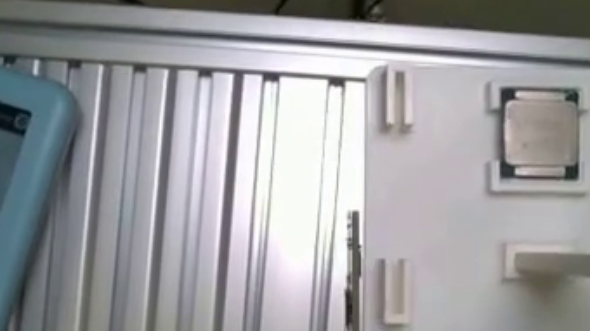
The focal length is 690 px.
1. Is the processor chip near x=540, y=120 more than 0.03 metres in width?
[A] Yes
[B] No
A
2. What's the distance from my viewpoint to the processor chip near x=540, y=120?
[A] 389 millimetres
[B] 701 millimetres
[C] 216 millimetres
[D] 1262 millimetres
A
